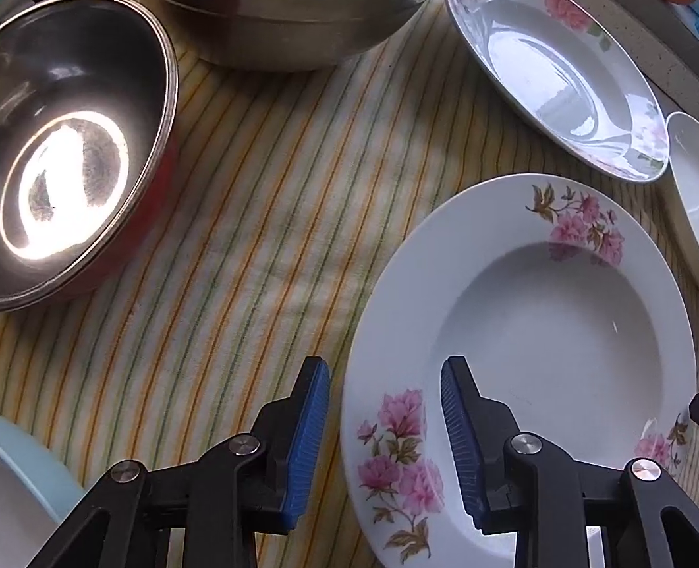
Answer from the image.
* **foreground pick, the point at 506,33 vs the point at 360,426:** point at 360,426
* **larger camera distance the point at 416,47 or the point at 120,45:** point at 416,47
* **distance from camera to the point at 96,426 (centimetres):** 12.5
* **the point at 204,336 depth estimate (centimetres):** 14.3
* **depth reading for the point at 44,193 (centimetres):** 12.3
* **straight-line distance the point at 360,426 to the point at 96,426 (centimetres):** 10.0
